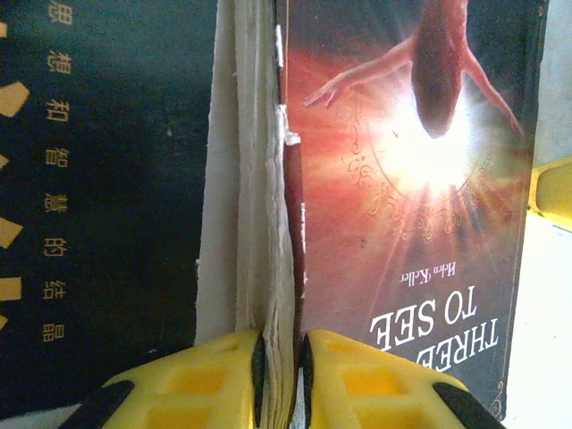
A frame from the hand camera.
Input: Please give distance of the point at 514,199 from the point at 20,282.
[A] 11 cm
[B] 7 cm
[C] 18 cm
Output: [C]
Input: Let me know the depth of the point at 514,199.
[A] 15 cm
[B] 9 cm
[C] 6 cm
Output: [A]
Input: Which object lies further away from the lens, the point at 121,324 or the point at 378,222?
[A] the point at 378,222
[B] the point at 121,324
Output: [A]
